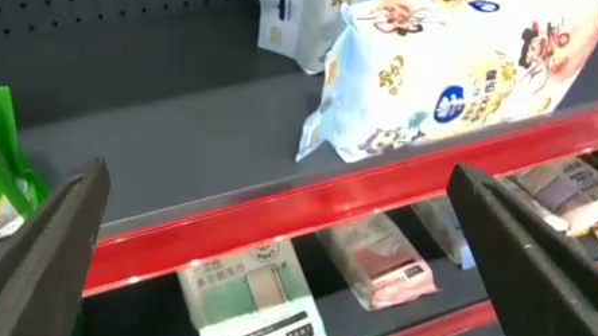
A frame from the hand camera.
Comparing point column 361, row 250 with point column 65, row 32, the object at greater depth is point column 361, row 250.
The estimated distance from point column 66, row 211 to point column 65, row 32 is 460mm.
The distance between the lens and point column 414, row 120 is 341mm.
